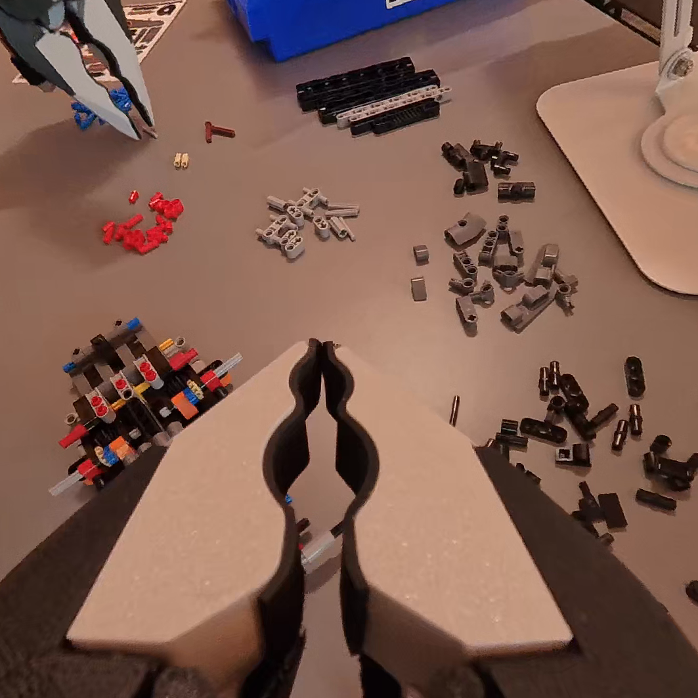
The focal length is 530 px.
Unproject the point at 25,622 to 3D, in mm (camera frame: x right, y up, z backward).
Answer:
(-40, -34, -60)

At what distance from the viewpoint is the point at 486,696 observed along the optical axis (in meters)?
0.056

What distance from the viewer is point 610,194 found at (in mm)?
372

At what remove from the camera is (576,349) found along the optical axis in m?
0.307

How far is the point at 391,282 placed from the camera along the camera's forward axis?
0.355 meters

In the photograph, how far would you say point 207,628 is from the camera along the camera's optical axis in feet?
0.201

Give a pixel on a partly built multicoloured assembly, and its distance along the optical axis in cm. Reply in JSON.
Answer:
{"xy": [136, 402], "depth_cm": 28.0}

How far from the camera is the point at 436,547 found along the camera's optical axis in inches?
2.92

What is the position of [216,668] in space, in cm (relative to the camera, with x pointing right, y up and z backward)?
(-1.7, -4.1, -6.3)

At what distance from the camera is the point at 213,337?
34.5 centimetres

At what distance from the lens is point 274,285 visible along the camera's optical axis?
1.202 feet
